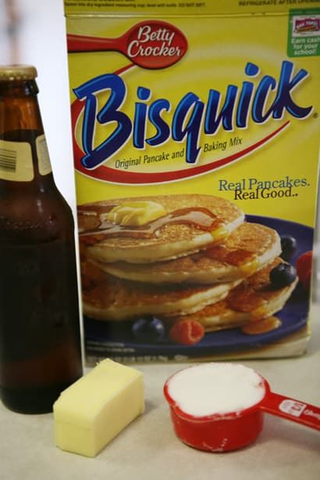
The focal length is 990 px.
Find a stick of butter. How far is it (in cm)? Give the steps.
Position in the image: (97, 407)
Edge pixels: (58, 446), (136, 370)
Size in pixels = sqrt((136 - 58)^2 + (446 - 370)^2) = 109 px
Actual size ≈ 7.4 cm
Distance from the camera = focal length * actual size / size in pixels = 990 * 7.4 / 109 = 67.2 cm
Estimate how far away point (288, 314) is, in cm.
77.0
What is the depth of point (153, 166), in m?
0.72
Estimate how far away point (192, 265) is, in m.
0.74
